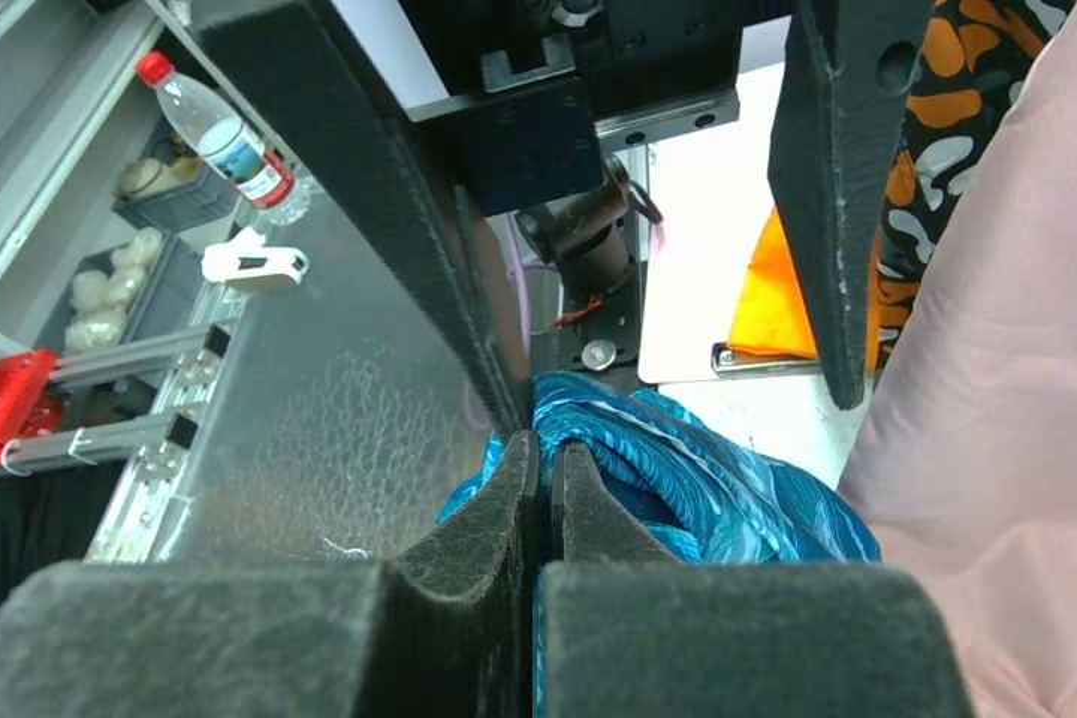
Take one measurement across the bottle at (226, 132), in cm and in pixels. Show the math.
Actual size: about 6.3 cm
Edge pixels: (202, 156), (242, 118)
Size in the image = sqrt((242 - 202)^2 + (156 - 118)^2) = 55 px
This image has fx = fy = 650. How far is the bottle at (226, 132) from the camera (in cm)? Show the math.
Distance = focal length * actual size / size in the image = 650 * 6.3 / 55 = 74.5 cm
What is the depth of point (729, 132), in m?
0.637
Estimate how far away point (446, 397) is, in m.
0.588
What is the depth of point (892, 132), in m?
0.125
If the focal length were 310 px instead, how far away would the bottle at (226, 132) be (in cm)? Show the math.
Distance = focal length * actual size / size in the image = 310 * 6.3 / 55 = 35.5 cm
